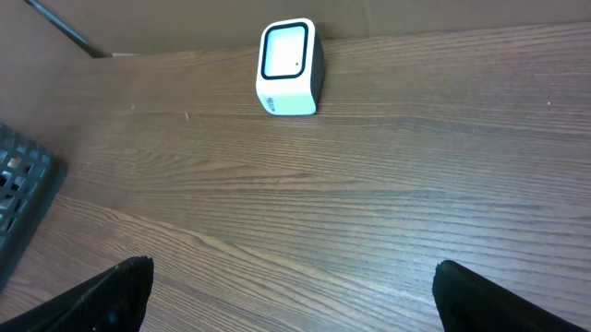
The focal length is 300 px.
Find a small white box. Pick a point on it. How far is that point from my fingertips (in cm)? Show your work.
Where the fingertips would meet: pixel (292, 274), depth ≈ 9.5 cm
Small white box: pixel (290, 73), depth ≈ 43.3 cm
Forward = object depth - fingertip depth = 43.3 - 9.5 = 33.8 cm
Right of the fingertips ≈ -0.3 cm
Down from the fingertips ≈ -16.7 cm
Distance = sqrt(forward^2 + right^2 + down^2) = sqrt(33.8^2 + (-0.3)^2 + (-16.7)^2) = 37.7 cm
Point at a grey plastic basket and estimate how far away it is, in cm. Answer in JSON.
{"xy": [31, 171], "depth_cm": 58.3}
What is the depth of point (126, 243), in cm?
49.8
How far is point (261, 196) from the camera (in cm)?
44.0
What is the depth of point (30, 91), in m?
0.816
